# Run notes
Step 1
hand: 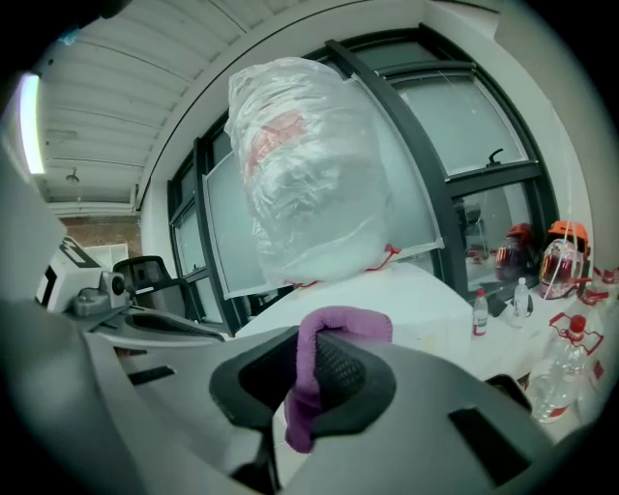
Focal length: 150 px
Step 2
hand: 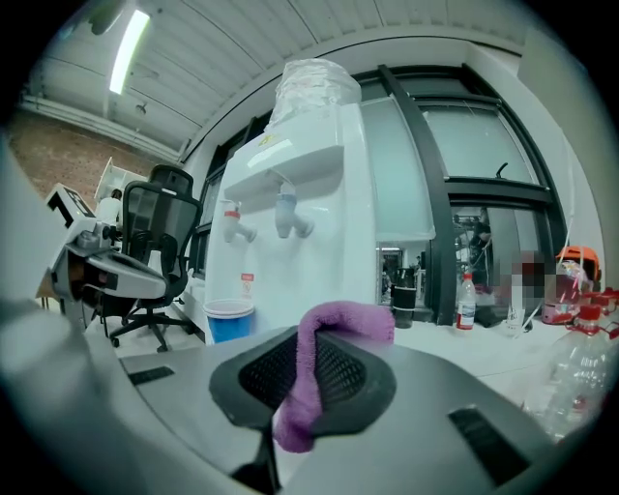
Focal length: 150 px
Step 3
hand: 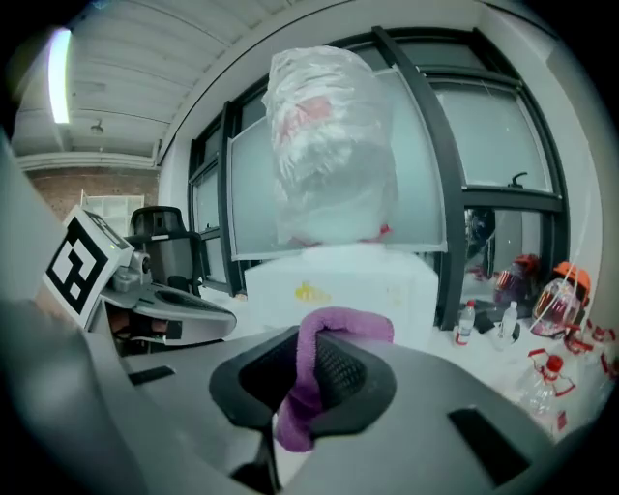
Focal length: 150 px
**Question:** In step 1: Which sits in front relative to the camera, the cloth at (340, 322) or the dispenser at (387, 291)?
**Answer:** Closer: the cloth

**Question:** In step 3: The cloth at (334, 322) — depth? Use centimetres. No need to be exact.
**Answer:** 9cm or so.

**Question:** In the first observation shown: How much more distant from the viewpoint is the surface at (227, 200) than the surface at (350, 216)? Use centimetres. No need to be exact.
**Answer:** Around 96cm deeper.

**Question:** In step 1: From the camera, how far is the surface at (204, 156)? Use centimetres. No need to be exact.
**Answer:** Around 125cm.

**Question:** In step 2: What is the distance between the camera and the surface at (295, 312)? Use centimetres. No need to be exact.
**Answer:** Approximately 18cm.

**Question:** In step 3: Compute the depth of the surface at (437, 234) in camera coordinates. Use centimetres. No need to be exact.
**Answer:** The surface at (437, 234) sits about 60cm away.

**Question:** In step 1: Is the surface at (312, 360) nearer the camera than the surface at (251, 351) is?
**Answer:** No.

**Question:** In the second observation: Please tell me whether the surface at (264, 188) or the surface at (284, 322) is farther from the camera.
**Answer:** The surface at (264, 188) is more distant.

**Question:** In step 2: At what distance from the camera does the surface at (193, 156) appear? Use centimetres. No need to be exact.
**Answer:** About 186cm.

